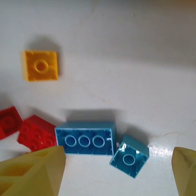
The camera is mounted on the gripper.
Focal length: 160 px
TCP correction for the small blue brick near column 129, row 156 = 1.2 cm to the right, 6.5 cm down
